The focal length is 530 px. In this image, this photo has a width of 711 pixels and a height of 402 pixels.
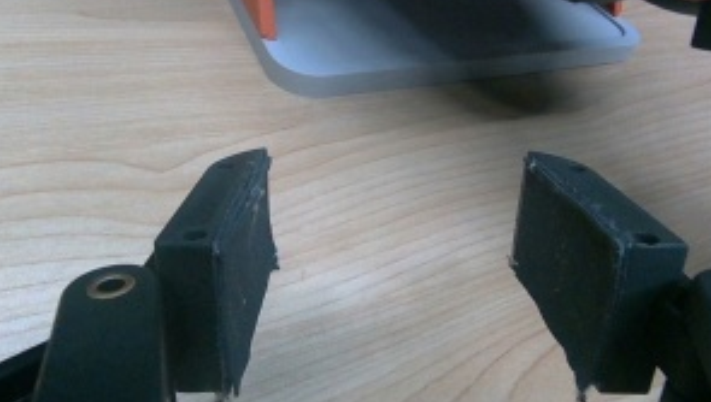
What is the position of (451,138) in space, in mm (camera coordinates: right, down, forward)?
(44, -29, 238)

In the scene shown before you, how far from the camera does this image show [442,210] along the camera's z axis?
0.683ft

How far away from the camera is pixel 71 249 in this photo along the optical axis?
0.165 meters

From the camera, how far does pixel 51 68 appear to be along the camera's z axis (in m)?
0.216

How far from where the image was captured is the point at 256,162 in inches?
3.84

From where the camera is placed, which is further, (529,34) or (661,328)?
(529,34)

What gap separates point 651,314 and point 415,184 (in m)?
0.141

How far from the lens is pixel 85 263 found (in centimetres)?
16.3

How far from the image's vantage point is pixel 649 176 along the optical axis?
0.249 meters

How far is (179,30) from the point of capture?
252mm

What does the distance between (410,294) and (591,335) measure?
0.101 meters

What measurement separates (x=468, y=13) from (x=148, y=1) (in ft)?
0.583

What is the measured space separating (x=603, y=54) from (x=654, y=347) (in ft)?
0.893

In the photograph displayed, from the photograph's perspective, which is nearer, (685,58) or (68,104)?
(68,104)

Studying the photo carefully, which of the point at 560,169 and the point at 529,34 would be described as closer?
the point at 560,169

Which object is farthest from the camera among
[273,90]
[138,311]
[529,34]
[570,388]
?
[529,34]

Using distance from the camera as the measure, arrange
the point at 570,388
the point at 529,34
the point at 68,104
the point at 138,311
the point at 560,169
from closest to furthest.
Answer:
the point at 138,311 → the point at 560,169 → the point at 570,388 → the point at 68,104 → the point at 529,34

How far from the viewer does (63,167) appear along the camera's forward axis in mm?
184

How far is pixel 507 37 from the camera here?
293 millimetres

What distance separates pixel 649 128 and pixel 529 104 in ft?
0.223

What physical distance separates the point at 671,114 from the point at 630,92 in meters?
0.024

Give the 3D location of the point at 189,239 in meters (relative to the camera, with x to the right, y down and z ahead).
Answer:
(-0.023, 0.005, 0.073)

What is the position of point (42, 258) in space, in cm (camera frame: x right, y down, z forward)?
(-9.7, 1.8, 16.1)
